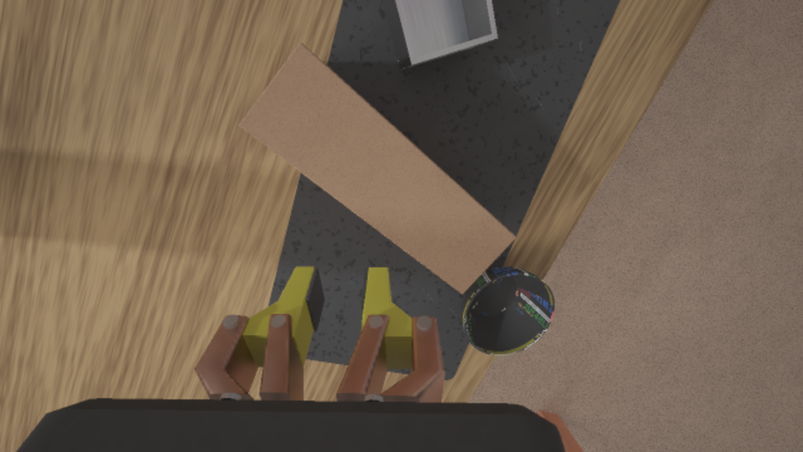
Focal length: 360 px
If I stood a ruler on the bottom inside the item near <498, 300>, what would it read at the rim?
Approximately 4.9 centimeters
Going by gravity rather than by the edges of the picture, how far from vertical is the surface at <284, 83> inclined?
Approximately 90°
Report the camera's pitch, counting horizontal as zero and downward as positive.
Approximately 68°
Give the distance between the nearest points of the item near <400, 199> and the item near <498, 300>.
Approximately 5.6 centimeters
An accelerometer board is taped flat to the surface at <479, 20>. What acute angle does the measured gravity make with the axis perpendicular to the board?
Approximately 90°
